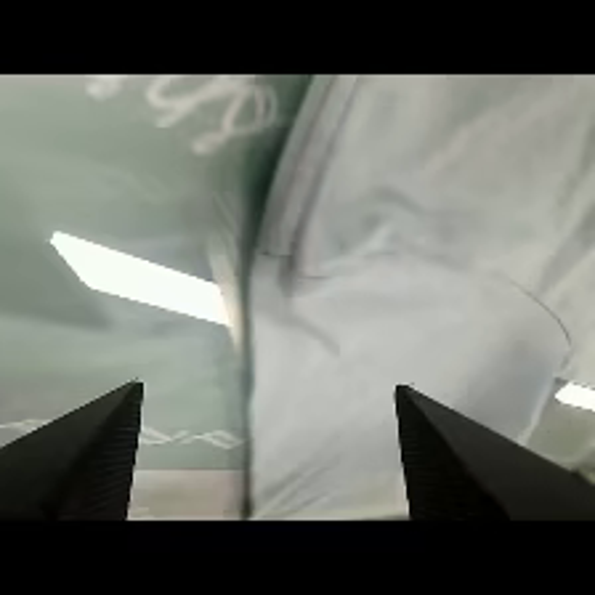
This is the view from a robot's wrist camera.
does point x=102, y=322 exceed 30 cm in distance from the camera
Yes or no?
Answer:
No.
does point x=333, y=166 exceed 10 cm in distance from the camera
Yes or no?
Answer:
Yes.
does point x=423, y=317 exceed 10 cm in distance from the camera
Yes or no?
Answer:
Yes.
does point x=351, y=179 exceed 31 cm in distance from the camera
Yes or no?
Answer:
No.
does point x=131, y=232 exceed 30 cm in distance from the camera
Yes or no?
Answer:
No.
does point x=468, y=189 exceed 50 cm in distance from the camera
Yes or no?
Answer:
No.
